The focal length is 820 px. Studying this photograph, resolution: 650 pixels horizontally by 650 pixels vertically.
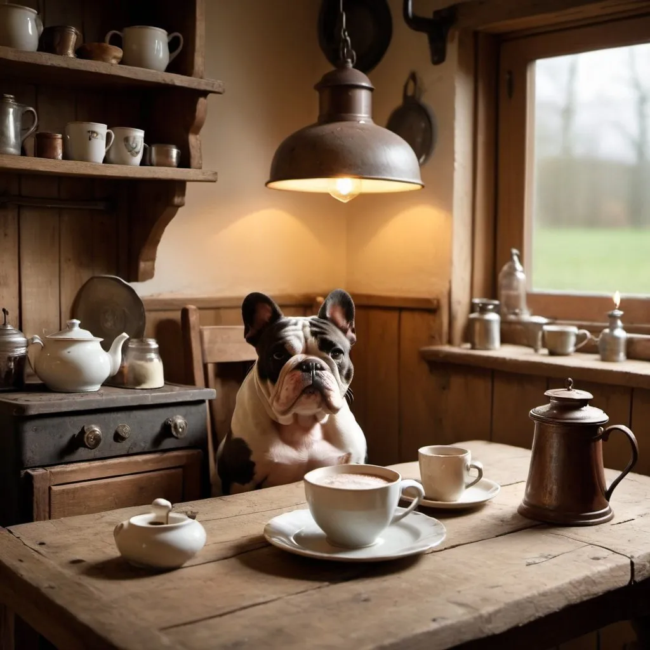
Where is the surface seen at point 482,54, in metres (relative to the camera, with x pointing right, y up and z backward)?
(0.51, 0.88, -2.66)

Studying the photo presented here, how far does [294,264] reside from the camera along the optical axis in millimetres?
2949

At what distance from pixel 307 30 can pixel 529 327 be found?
4.35ft

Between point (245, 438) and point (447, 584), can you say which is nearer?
point (447, 584)

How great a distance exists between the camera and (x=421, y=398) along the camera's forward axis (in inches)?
109

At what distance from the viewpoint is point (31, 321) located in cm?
235

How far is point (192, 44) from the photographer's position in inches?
89.7

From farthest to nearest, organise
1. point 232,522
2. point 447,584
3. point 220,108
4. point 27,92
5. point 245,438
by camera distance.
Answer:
1. point 220,108
2. point 27,92
3. point 245,438
4. point 232,522
5. point 447,584

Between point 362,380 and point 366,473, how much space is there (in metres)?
1.71

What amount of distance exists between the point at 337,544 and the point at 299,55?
2.13m

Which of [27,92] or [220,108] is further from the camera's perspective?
[220,108]

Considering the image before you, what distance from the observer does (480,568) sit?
1.16 m

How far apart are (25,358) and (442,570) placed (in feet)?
4.57

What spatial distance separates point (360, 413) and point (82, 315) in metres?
1.09

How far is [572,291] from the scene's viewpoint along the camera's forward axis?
8.46ft

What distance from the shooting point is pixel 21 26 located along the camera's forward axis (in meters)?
2.02

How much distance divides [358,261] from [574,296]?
0.82m

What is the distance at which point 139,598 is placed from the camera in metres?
1.04

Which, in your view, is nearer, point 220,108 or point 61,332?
point 61,332

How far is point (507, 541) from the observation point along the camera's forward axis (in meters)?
1.29

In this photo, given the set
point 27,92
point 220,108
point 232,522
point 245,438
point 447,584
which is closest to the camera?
point 447,584

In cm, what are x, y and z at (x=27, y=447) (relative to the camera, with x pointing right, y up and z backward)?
(-70, -29, -192)

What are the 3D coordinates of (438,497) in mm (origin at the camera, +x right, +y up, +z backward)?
(202, -309, -1459)
